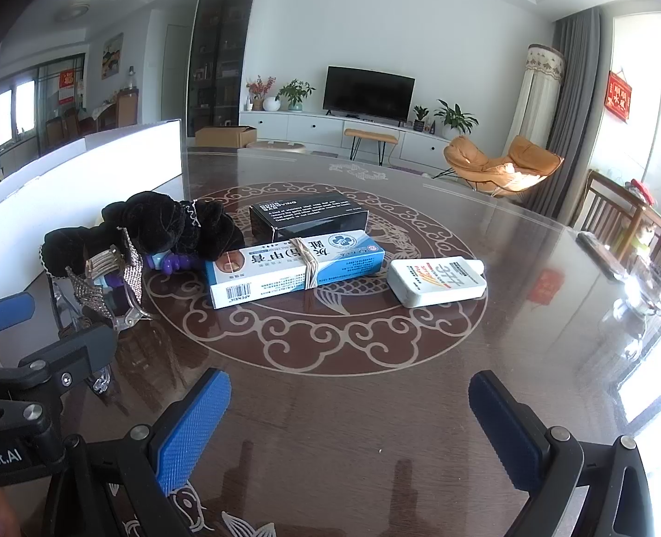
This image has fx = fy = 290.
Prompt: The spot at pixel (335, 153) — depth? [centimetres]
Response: I'd estimate 274.9 centimetres.

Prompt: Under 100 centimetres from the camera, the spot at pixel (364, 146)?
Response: no

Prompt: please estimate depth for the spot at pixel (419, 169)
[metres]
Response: That's 2.633 metres.

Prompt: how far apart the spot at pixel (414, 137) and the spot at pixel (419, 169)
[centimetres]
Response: approx 33.7 centimetres

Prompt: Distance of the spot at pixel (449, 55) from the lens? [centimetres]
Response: The camera is 203.7 centimetres from the spot at pixel (449, 55).

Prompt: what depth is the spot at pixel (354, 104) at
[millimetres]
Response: Close to 2575 millimetres.

